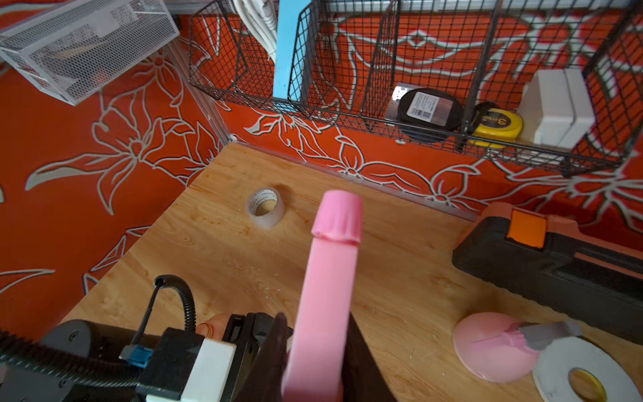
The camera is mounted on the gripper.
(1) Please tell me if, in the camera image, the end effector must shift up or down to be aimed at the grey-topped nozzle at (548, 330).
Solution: Needs to go down.
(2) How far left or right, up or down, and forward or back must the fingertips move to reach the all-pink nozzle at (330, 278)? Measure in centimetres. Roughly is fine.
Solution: Go 0 centimetres right, 3 centimetres up and 1 centimetre back.
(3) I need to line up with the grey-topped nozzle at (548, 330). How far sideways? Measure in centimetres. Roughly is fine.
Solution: 24 centimetres right to line up with the grey-topped nozzle at (548, 330).
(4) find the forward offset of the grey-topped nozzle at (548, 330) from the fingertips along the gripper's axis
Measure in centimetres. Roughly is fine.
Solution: 9 centimetres from the fingertips.
